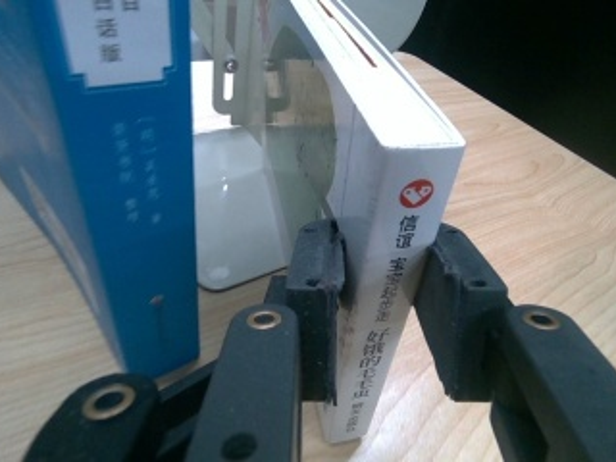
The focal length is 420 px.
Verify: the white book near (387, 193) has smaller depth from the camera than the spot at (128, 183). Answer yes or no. Yes
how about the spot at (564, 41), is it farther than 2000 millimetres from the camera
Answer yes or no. No
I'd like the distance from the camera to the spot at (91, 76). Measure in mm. 84 millimetres
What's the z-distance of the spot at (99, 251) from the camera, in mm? 112 millimetres
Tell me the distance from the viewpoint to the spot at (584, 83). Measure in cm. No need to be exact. 86 centimetres
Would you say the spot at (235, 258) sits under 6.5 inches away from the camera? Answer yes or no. No
